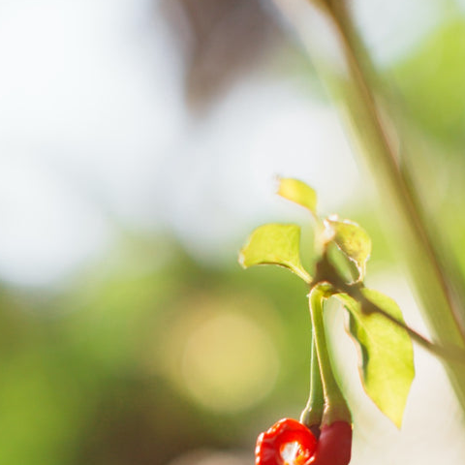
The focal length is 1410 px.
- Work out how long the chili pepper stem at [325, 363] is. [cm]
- Roughly 2 cm at its longest.
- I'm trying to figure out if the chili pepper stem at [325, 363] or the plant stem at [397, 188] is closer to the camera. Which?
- The closer one is the chili pepper stem.
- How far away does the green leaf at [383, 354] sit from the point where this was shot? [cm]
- Approximately 22 cm.
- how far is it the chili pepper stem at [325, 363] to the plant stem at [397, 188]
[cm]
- 5 cm or so.
